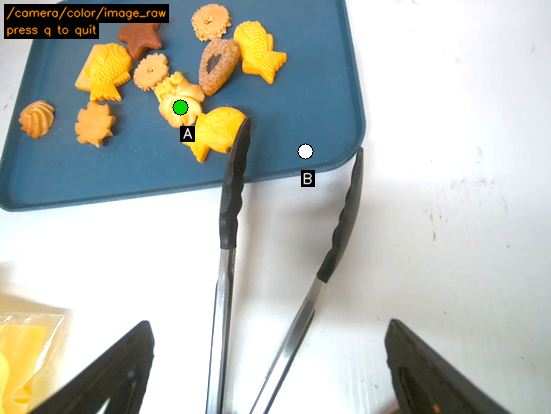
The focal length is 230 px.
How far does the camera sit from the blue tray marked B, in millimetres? about 202 mm
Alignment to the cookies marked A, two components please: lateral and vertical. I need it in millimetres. left 84 mm and up 66 mm
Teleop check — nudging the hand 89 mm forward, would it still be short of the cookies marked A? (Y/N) Y
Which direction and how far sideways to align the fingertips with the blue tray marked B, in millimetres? right 34 mm
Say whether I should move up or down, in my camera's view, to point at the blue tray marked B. up
